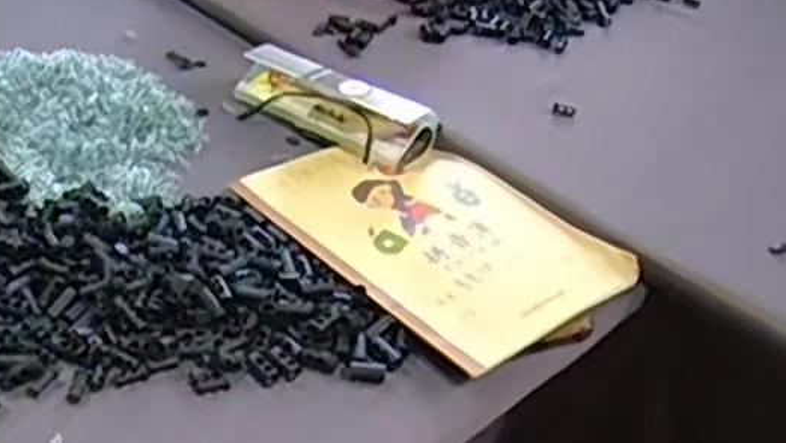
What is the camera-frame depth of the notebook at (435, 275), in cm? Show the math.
Opposite edges: (232, 185), (639, 273)
Real span across the view ≈ 25.0 cm
Apparent span = √((639 − 232)² + (273 − 185)²) = 416 px
Focal length ≈ 910 px
Distance from the camera = focal length × real span ÷ apparent span = 910 × 25.0 ÷ 416 = 54.7 cm
